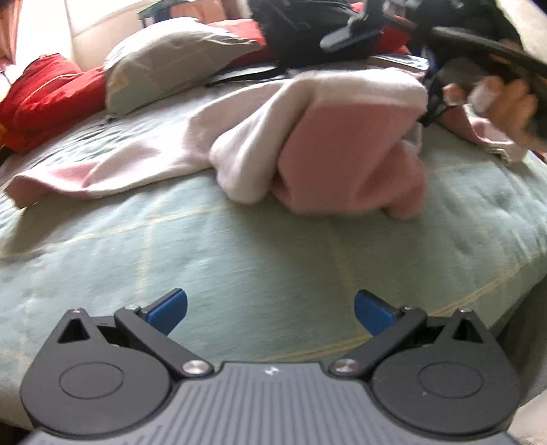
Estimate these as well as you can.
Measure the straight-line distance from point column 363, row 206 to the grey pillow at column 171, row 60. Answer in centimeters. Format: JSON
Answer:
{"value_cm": 64.2}
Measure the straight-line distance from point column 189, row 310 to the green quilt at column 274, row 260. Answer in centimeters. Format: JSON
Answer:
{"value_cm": 7.5}
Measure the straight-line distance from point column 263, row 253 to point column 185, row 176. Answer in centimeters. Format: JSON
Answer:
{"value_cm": 15.0}
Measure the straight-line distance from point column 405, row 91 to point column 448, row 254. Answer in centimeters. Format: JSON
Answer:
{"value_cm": 14.3}
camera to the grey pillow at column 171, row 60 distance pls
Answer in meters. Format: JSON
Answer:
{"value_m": 0.544}
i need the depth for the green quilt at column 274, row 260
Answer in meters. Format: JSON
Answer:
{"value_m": 0.196}
